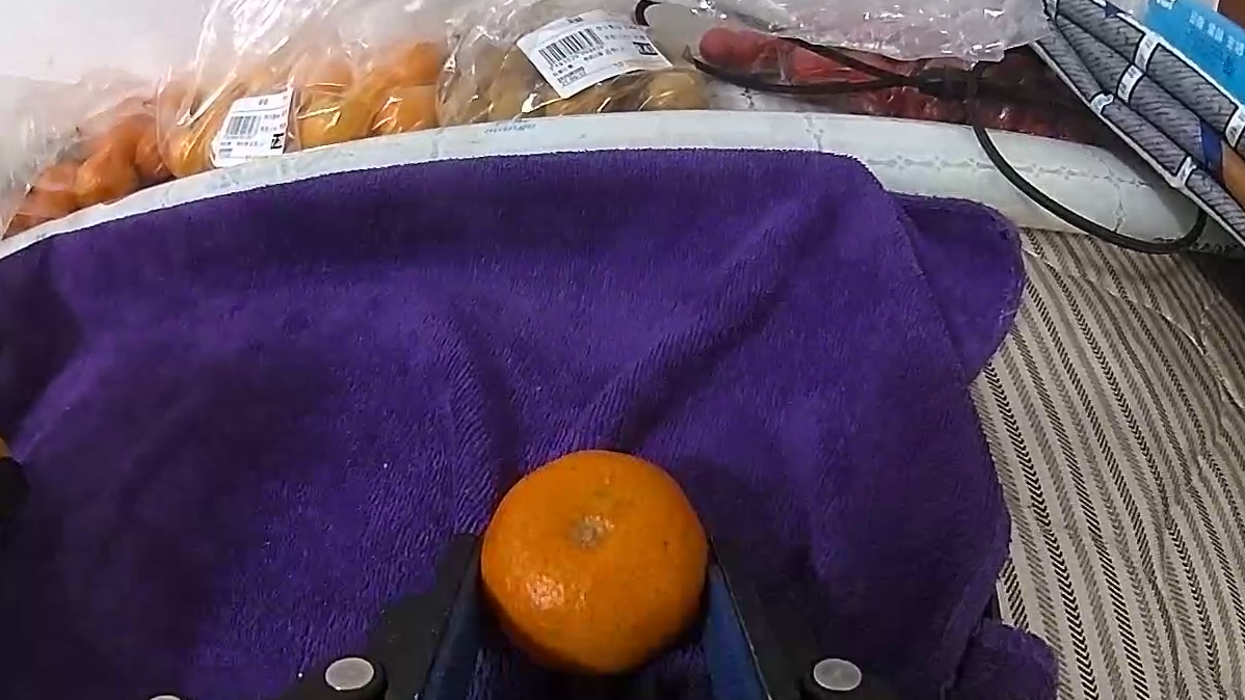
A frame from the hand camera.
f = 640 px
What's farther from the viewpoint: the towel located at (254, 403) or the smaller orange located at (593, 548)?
towel
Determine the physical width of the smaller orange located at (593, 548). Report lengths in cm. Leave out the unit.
3.7
